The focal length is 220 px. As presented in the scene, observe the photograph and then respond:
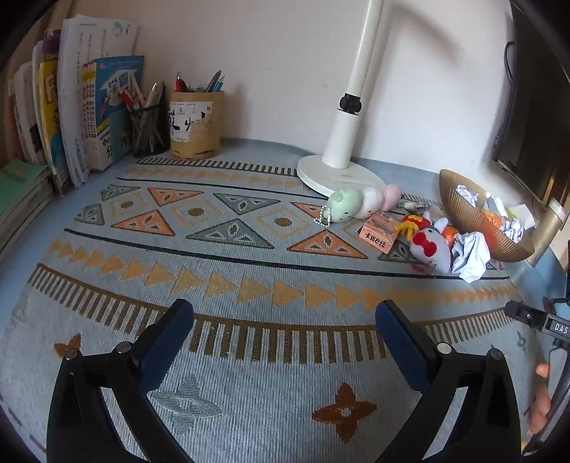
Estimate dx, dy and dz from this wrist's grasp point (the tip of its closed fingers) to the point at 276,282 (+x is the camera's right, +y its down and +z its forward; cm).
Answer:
(-0.4, 0.1, 4.4)

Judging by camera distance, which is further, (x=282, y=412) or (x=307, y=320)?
(x=307, y=320)

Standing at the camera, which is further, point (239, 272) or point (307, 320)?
point (239, 272)

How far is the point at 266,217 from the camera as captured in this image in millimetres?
239

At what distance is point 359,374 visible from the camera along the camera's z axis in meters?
0.122

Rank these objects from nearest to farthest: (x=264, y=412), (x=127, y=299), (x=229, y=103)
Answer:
(x=264, y=412), (x=127, y=299), (x=229, y=103)

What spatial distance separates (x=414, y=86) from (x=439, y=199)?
252mm

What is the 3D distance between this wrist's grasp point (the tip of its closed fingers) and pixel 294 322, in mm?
33

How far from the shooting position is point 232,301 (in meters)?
0.154

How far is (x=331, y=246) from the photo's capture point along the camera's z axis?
0.717 ft

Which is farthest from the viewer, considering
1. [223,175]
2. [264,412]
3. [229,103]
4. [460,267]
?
[229,103]

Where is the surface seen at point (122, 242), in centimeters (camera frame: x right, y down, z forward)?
(-15.7, 0.4, 17.5)

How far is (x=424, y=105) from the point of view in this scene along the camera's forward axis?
318mm

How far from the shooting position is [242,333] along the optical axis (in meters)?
0.136

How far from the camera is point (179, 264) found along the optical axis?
6.70 inches

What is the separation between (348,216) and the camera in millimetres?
229

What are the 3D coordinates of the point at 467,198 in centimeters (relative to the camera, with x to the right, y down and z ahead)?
(33.6, -7.2, 28.6)

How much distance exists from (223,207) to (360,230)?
162 mm

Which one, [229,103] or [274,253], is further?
[229,103]

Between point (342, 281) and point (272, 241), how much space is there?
0.248ft

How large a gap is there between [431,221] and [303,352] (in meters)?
0.231

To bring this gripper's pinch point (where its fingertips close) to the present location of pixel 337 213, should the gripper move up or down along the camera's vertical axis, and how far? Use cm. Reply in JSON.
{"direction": "up", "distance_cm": 6.1}

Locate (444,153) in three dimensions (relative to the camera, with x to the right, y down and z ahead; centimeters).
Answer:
(37.6, -19.6, 37.9)

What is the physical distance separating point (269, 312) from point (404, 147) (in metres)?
0.433

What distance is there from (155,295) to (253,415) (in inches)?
4.31

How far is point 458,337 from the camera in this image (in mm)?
145

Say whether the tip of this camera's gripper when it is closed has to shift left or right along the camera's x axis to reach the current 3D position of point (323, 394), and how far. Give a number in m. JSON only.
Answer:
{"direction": "right", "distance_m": 0.026}
